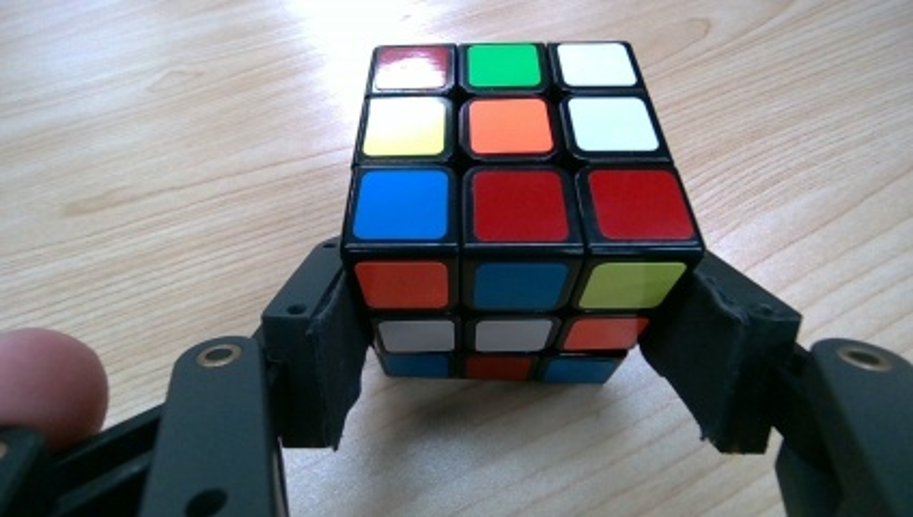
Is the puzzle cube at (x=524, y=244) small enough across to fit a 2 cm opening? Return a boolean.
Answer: false
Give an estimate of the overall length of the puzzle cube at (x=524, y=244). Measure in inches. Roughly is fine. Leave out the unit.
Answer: 3
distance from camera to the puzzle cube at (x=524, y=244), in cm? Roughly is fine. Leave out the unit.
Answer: 7
